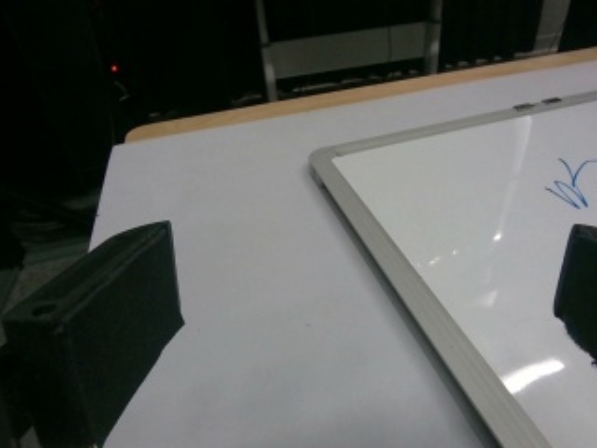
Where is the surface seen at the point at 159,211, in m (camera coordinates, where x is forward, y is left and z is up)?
(0.315, 0.104, 0.009)

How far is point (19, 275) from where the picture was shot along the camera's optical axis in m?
1.261

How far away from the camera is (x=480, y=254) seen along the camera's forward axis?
227 mm

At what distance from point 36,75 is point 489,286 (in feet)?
4.054

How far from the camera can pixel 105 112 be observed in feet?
3.928

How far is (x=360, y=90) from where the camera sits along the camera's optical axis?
0.508m

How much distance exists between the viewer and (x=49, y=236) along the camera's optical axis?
4.551 ft

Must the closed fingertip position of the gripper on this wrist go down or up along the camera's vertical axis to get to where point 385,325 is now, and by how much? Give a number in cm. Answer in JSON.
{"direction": "down", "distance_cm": 4.5}

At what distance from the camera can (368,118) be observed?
16.23 inches

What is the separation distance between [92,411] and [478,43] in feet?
8.870

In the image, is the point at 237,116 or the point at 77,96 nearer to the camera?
the point at 237,116

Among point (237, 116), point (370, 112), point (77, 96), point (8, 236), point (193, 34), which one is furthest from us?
point (193, 34)

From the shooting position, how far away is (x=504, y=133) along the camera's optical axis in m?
0.336

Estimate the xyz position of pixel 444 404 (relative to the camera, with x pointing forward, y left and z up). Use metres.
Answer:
(0.169, -0.063, -0.078)

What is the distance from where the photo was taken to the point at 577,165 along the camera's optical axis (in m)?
0.287

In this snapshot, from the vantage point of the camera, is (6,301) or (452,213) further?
(6,301)

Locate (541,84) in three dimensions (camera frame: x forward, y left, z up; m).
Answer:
(0.440, -0.278, 0.159)

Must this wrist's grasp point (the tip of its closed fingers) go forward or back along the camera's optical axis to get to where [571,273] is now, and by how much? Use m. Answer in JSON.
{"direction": "back", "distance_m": 0.030}

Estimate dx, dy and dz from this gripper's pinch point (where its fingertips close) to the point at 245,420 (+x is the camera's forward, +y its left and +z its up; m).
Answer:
(0.064, 0.041, -0.078)

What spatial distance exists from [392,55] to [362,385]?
5.948 ft

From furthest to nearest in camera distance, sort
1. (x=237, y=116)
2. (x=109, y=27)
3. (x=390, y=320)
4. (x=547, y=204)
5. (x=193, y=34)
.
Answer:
(x=109, y=27)
(x=193, y=34)
(x=237, y=116)
(x=547, y=204)
(x=390, y=320)

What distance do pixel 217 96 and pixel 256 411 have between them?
1.725 meters

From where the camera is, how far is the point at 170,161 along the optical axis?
380 mm

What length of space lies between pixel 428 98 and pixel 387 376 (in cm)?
34.9

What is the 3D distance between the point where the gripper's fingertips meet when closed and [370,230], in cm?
14.1

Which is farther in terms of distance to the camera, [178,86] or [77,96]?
[178,86]

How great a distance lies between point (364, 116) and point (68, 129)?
3.418 ft
